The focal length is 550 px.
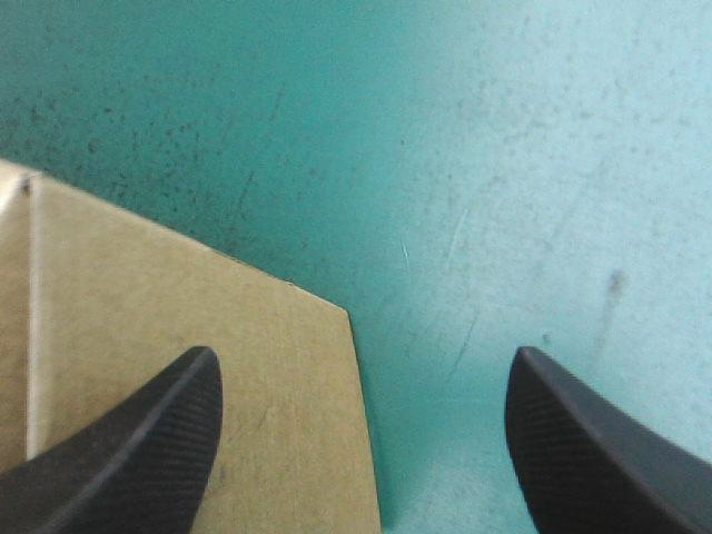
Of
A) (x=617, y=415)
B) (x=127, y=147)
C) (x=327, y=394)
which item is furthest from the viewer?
(x=127, y=147)

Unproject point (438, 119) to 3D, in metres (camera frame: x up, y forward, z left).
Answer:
(0.061, 0.277, -0.042)

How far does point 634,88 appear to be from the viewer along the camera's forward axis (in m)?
0.249

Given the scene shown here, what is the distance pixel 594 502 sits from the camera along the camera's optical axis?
8.2cm

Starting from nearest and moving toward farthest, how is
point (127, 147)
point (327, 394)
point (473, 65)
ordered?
point (327, 394)
point (473, 65)
point (127, 147)

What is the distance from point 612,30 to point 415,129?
0.100 metres

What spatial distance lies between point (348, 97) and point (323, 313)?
0.120m

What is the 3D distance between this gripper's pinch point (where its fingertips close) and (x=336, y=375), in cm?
12.2

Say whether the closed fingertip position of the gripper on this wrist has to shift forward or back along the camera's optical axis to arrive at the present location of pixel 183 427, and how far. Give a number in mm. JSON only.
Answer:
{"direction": "back", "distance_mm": 24}

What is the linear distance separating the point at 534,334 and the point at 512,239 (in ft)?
0.144

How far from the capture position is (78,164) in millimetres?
349

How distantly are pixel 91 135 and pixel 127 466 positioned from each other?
12.54 inches

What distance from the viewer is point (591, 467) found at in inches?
3.27

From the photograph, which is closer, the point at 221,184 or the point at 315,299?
the point at 315,299

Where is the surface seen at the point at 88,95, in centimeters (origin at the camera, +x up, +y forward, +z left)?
(9.4, 35.5, 17.1)

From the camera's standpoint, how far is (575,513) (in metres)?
0.089

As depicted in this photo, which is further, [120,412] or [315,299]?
[315,299]

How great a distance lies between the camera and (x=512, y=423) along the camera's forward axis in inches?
4.63

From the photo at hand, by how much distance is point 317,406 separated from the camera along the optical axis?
0.213 metres

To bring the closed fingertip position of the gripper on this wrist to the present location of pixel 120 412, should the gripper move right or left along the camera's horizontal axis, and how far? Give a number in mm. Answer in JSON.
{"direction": "left", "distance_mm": 39}

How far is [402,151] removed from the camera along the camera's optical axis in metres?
0.281

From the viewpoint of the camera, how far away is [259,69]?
0.316m

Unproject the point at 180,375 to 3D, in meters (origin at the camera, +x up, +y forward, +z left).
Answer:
(-0.025, 0.102, 0.032)

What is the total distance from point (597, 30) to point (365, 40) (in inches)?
4.51

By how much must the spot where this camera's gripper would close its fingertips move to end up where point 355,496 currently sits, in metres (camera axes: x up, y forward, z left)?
(-0.072, 0.103, 0.001)

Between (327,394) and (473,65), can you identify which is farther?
(473,65)

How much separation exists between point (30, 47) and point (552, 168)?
351mm
